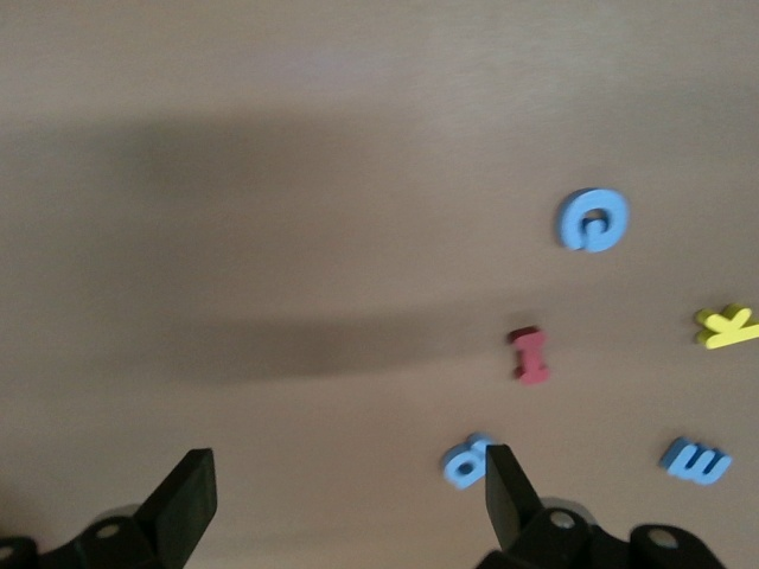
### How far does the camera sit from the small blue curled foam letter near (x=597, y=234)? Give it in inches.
Roughly 9.1in

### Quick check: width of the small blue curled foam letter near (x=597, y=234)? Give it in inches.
Roughly 1.4in

